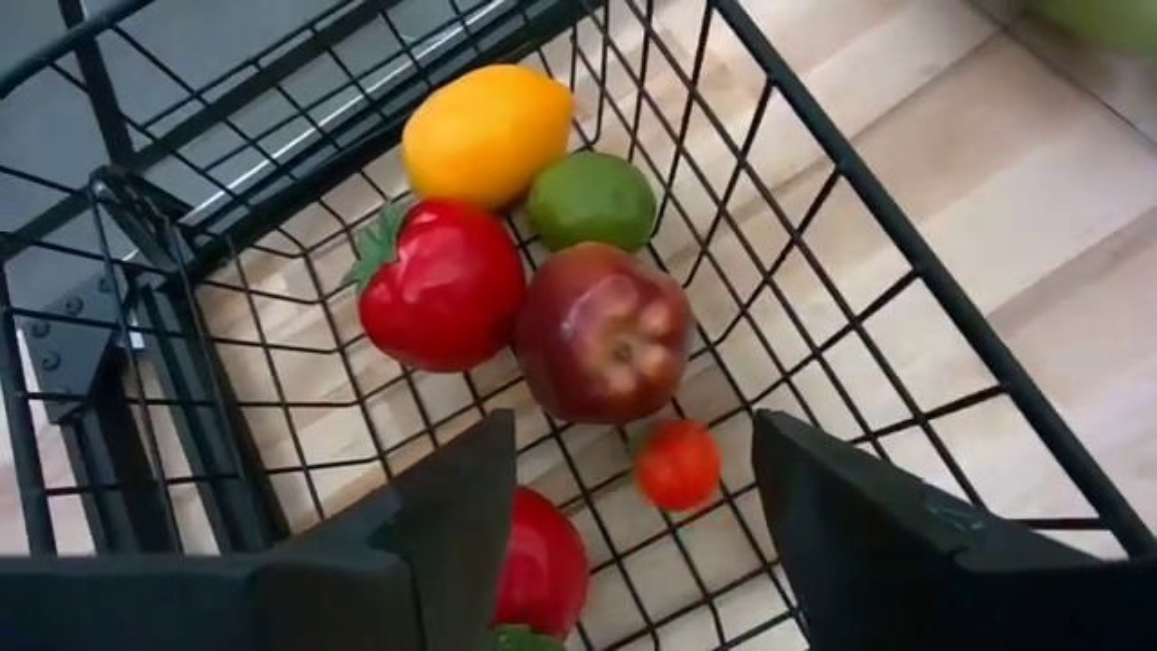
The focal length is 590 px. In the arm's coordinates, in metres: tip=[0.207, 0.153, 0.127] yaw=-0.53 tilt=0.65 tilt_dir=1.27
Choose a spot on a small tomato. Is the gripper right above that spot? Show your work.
Small tomato: pixel (678, 465)
Spot straight below the gripper: (666, 467)
Error right in the image ≈ 0.004 m
Error up in the image ≈ 0.000 m
Image right, in the arm's axes = (cos(yaw), sin(yaw)) = (cos(-0.53), sin(-0.53)) = (0.863, -0.506)
Image up, in the arm's axes = (-sin(yaw), cos(yaw)) = (0.506, 0.863)
Move = error right × image right + error up × image up = 0.004 × (0.863, -0.506) + 0.000 × (0.506, 0.863) = (0.003, -0.002) m
New position = tip + move = (0.207, 0.153) + (0.003, -0.002) = (0.210, 0.151) m
Length of the move = √(0.003² + (-0.002)²) = 0.004 m
Lined up (within 0.02 m)? 0.004 < 0.02, so yes
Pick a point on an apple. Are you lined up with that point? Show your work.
Apple: pixel (602, 333)
Spot straight below the gripper: (666, 467)
Error right in the image ≈ -0.016 m
Error up in the image ≈ 0.038 m
Image right, in the arm's axes = (cos(yaw), sin(yaw)) = (cos(-0.53), sin(-0.53)) = (0.863, -0.506)
Image up, in the arm's axes = (-sin(yaw), cos(yaw)) = (0.506, 0.863)
Move = error right × image right + error up × image up = -0.016 × (0.863, -0.506) + 0.038 × (0.506, 0.863) = (0.005, 0.041) m
New position = tip + move = (0.207, 0.153) + (0.005, 0.041) = (0.212, 0.194) m
Length of the move = √(0.005² + 0.041²) = 0.041 m
Lined up (within 0.02 m)? 0.041 ≥ 0.02, so no
